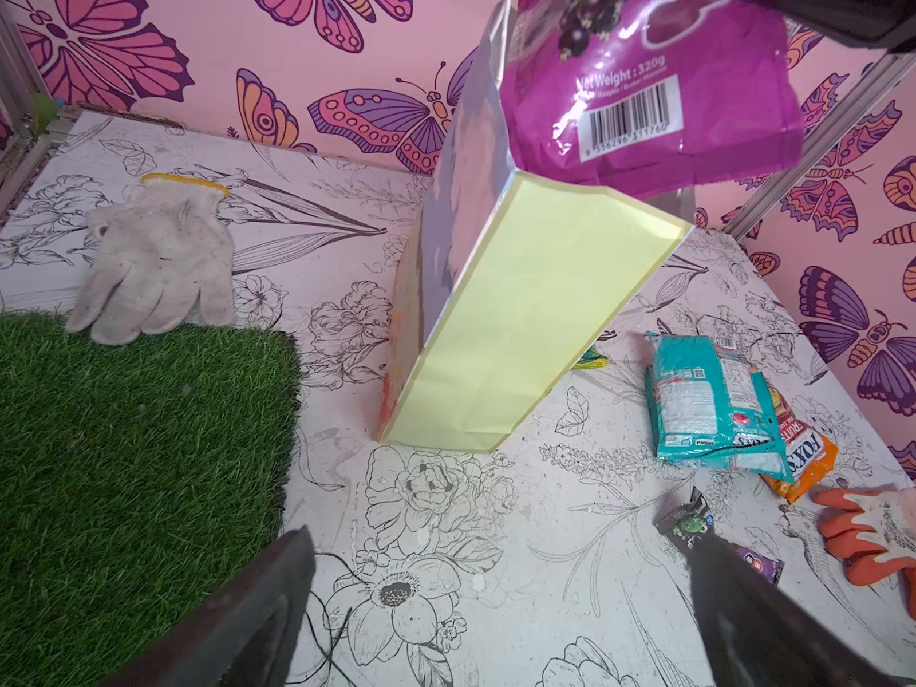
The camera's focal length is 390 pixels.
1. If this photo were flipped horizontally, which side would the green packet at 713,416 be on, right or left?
left
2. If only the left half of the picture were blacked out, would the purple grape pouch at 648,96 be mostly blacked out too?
no
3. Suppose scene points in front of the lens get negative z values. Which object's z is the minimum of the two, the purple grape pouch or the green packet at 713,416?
the green packet
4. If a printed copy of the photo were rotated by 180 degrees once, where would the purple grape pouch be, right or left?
left
